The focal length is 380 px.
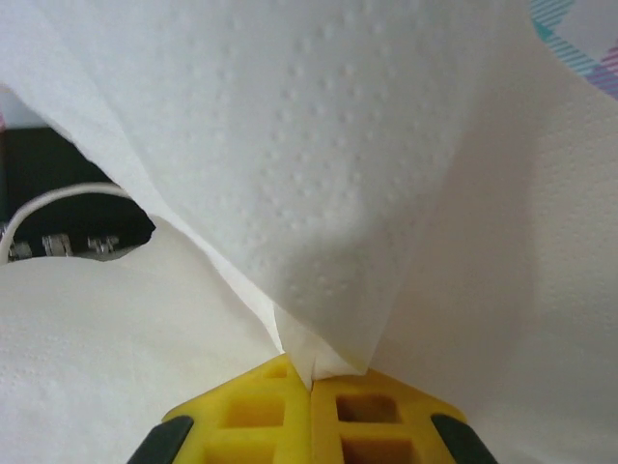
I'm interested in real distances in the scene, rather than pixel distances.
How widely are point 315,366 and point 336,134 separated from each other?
4.7cm

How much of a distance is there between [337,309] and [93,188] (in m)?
0.495

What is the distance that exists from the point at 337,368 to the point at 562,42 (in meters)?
0.643

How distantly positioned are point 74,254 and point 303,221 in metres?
0.497

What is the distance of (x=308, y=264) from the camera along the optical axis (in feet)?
0.243

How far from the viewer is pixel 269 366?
0.082m

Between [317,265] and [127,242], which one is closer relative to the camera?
[317,265]

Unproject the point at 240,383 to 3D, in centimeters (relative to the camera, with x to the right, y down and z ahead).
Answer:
(-1.3, 3.0, 7.5)

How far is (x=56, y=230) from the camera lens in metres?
0.436

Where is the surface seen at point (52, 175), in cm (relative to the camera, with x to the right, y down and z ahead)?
(-31.9, -7.3, 47.7)

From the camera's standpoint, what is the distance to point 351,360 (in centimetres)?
8.0

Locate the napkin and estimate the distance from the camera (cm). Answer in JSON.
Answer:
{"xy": [319, 193], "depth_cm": 6.9}

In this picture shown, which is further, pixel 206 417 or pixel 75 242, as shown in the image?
pixel 75 242

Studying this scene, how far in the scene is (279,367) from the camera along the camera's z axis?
82 millimetres

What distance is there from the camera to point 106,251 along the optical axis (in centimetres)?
49.4

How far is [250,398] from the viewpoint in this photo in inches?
2.80

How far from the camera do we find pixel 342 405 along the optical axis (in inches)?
2.78
